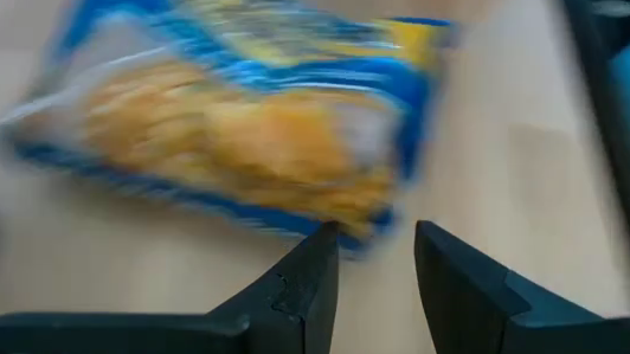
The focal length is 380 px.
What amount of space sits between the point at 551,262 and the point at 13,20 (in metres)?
0.255

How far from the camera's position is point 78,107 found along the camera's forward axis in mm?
123

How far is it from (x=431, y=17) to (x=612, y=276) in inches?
6.09

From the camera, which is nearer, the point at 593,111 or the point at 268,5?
the point at 268,5

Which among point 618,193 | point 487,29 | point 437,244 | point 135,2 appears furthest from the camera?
point 487,29

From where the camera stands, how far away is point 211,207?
13.2 centimetres

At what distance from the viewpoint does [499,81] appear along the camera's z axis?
192mm

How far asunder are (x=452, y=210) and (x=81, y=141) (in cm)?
13.6

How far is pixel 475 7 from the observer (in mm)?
218

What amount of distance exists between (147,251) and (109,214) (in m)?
0.020

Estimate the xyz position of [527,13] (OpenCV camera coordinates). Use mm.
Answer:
(129, -100, 222)

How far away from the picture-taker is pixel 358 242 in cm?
13.0

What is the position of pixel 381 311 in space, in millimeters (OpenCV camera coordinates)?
(24, 47, 134)

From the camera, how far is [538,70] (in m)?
0.200

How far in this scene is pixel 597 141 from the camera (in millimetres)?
181

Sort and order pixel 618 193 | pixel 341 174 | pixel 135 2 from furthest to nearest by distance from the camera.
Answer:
pixel 618 193, pixel 135 2, pixel 341 174

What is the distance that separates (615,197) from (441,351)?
0.464 feet

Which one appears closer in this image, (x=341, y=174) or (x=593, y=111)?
(x=341, y=174)

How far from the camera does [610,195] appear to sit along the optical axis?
167 mm

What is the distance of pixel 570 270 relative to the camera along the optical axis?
0.147 m

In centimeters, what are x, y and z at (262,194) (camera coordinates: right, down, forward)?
(-1.7, 0.6, 12.5)

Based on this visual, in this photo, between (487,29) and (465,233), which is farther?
(487,29)

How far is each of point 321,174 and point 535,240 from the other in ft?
0.322
